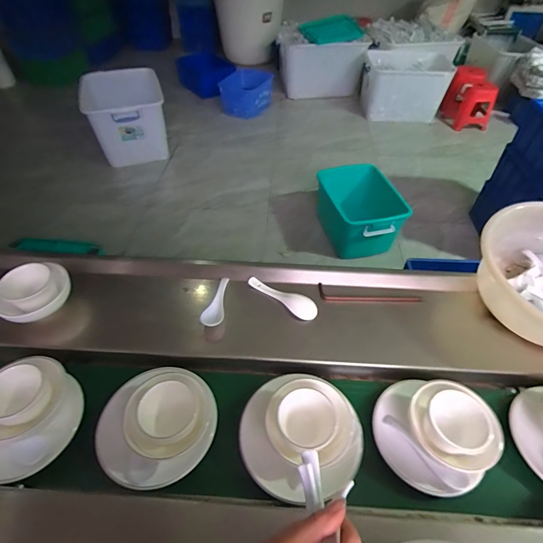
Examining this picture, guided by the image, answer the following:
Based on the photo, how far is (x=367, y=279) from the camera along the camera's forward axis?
0.635 metres

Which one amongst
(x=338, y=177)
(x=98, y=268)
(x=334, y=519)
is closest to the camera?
(x=334, y=519)

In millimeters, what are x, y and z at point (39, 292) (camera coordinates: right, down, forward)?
(-375, 33, 552)

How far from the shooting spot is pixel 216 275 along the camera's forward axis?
644mm

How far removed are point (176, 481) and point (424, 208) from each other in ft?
7.284

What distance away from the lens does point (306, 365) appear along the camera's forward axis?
54.8 centimetres

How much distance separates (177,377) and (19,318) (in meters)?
0.272

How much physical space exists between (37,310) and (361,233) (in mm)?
1488

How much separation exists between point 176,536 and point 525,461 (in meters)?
0.462

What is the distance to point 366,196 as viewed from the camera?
1925mm

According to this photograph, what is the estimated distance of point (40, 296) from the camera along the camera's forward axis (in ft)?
1.801

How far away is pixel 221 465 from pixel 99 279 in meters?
0.400

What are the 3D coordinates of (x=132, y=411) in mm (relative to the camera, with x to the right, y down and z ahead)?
(-182, 183, 448)

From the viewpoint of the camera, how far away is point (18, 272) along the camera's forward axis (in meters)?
0.574

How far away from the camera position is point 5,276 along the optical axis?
22.33 inches

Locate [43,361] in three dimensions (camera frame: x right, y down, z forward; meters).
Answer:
(-0.329, 0.129, 0.493)

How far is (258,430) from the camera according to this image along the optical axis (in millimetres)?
488

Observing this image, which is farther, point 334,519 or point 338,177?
point 338,177

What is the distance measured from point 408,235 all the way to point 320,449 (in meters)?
1.830

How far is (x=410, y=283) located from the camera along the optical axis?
637 mm

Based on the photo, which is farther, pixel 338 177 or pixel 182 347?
pixel 338 177

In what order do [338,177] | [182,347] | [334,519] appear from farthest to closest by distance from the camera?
[338,177] → [182,347] → [334,519]

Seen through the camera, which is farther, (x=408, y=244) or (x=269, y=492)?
(x=408, y=244)
